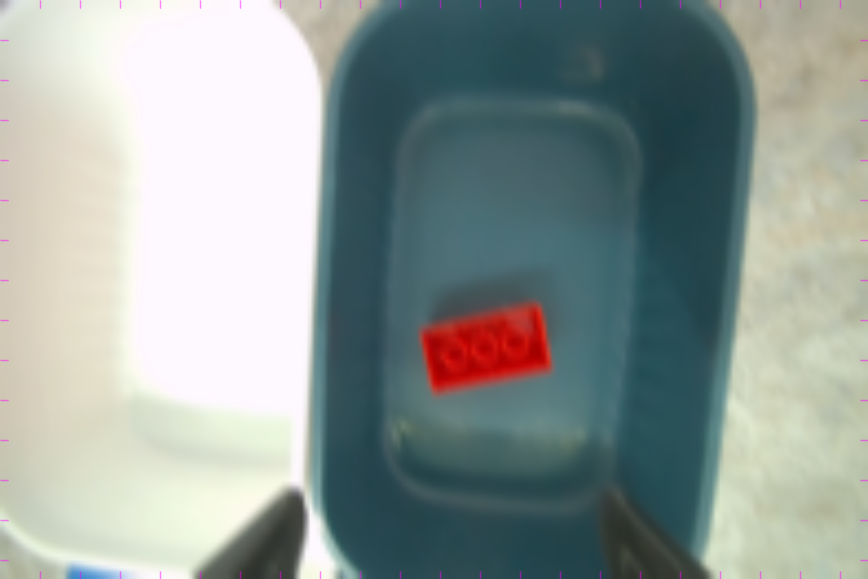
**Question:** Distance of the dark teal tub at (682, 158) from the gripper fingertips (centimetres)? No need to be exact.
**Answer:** Something like 17 cm.

